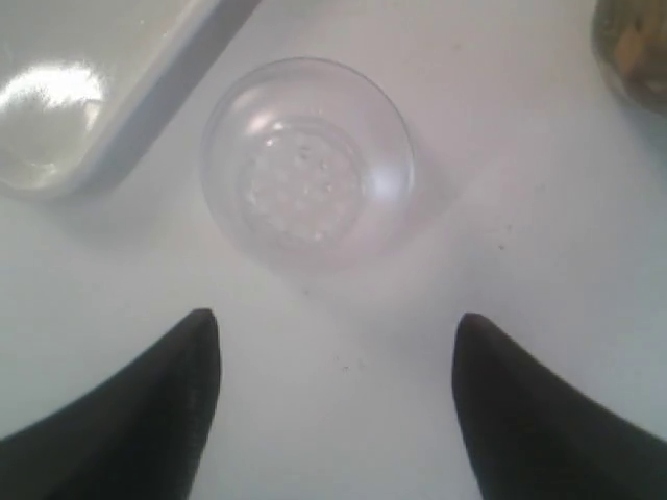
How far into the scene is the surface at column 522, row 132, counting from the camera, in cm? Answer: Approximately 22.2 centimetres.
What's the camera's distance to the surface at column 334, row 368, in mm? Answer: Looks like 241 millimetres.
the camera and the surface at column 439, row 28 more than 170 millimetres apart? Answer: yes
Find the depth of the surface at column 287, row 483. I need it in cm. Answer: The camera is 25.0 centimetres from the surface at column 287, row 483.
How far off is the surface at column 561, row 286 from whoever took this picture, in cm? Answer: The depth is 23.2 centimetres.
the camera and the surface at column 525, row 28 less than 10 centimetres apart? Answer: no
